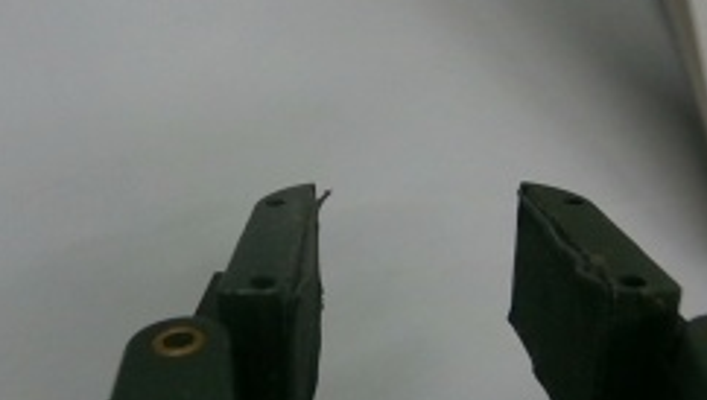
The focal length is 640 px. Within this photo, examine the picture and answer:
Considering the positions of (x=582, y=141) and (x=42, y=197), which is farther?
(x=582, y=141)

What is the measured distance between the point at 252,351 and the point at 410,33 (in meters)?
0.167

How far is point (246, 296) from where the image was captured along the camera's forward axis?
0.233 ft

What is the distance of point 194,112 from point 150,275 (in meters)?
0.052

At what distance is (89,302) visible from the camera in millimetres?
146

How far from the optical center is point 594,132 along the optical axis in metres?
0.212

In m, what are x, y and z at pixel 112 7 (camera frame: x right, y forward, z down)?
(-0.074, 0.196, -0.060)

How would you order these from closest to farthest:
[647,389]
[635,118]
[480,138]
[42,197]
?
[647,389] → [42,197] → [480,138] → [635,118]

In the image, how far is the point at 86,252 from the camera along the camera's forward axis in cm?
15.2

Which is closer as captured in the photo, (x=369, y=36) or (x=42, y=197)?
(x=42, y=197)

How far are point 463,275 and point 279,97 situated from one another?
0.247 ft

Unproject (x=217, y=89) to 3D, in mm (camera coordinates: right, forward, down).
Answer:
(-40, 187, -33)

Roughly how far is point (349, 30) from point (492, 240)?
0.087 metres

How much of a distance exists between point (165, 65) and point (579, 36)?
152 millimetres

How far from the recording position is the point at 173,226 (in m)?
0.161

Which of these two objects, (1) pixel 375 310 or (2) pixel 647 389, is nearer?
(2) pixel 647 389

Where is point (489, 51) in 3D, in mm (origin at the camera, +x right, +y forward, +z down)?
(48, 223, -53)

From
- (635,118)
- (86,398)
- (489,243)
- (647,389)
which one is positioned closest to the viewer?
(647,389)

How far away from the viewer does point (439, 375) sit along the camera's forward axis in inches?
6.08

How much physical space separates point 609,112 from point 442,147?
6.8cm

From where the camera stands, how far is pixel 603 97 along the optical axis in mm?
222

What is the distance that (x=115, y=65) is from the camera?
184mm

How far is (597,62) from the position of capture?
0.232 meters
